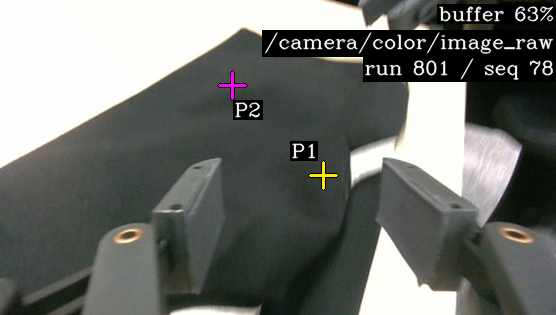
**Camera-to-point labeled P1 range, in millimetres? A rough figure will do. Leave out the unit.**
215

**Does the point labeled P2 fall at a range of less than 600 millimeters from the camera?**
yes

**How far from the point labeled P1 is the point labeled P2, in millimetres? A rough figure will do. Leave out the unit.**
128

